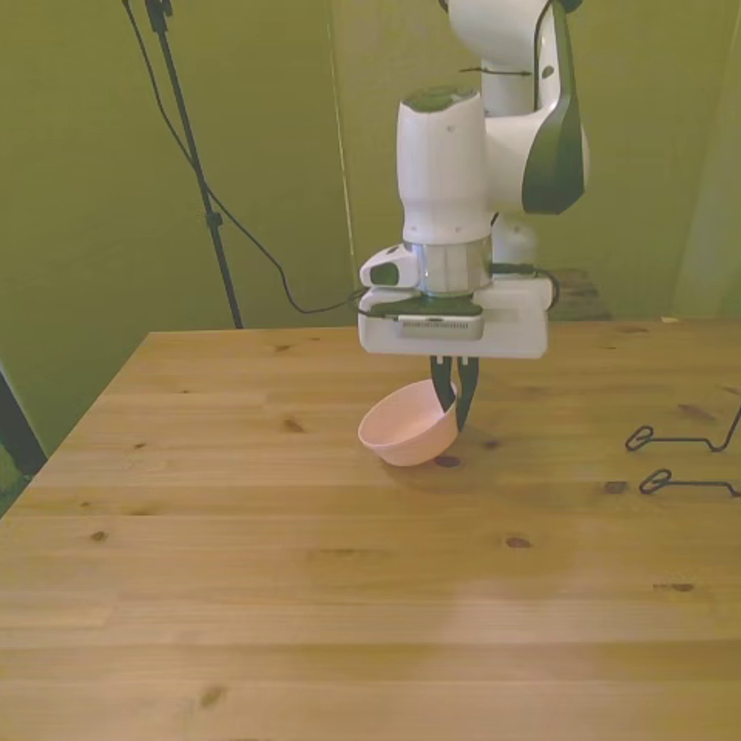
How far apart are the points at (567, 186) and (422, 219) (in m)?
0.149
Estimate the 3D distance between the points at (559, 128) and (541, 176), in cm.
4.6
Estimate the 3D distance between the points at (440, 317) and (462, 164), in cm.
15.3
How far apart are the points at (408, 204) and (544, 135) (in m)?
0.147
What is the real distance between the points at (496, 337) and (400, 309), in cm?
10.2
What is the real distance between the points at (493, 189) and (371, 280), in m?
0.152
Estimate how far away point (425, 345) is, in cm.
63.8
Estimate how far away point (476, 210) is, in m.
0.564
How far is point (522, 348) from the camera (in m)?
0.612
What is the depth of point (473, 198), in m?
0.555
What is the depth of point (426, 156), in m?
0.532
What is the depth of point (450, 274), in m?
0.574
